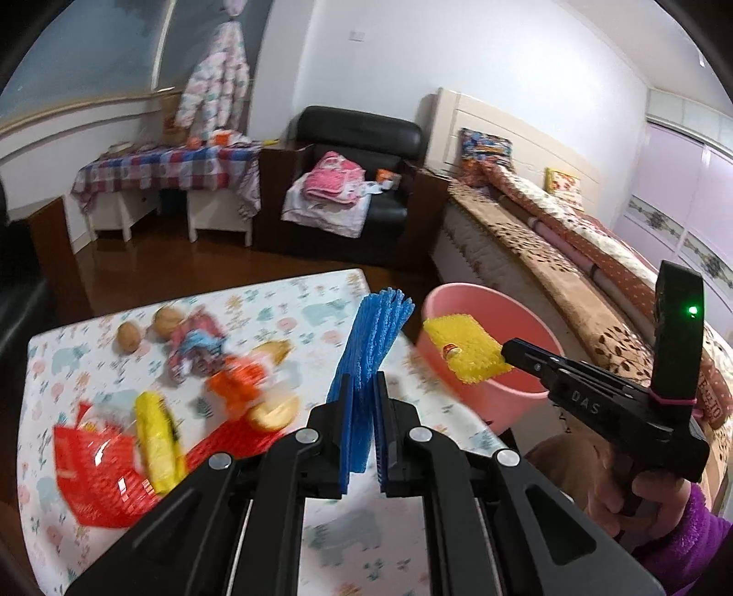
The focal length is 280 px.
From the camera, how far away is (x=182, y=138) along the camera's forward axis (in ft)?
3.788

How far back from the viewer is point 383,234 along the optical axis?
4.343 feet

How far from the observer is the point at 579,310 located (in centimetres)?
53.0

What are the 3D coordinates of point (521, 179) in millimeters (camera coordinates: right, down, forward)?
(865, -720, 1254)

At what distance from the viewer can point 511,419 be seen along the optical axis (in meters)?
0.298

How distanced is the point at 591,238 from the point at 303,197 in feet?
3.867

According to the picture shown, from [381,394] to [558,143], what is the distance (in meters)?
2.463

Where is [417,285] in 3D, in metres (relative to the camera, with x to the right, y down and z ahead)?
(0.270, -0.130, 1.405)

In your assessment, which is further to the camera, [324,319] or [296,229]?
[296,229]

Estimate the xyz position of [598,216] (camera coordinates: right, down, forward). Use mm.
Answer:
(2178, -883, 1838)

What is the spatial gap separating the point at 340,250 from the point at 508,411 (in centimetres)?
121.2

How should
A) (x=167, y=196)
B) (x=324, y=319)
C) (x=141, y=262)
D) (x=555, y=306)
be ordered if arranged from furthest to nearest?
(x=167, y=196) > (x=141, y=262) > (x=555, y=306) > (x=324, y=319)

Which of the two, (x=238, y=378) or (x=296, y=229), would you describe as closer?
(x=238, y=378)

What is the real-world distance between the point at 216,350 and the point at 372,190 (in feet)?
4.161

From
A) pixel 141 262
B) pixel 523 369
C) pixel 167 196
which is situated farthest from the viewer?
pixel 167 196

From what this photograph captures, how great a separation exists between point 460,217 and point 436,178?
0.728 feet

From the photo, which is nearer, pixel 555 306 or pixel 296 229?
pixel 555 306

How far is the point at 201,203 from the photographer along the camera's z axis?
4.077 ft

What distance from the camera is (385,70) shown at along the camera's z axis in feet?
4.476

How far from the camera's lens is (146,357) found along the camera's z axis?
0.240 m

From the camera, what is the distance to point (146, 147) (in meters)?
1.153

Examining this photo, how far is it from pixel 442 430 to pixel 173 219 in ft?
6.686

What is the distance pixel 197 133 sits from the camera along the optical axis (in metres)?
1.129
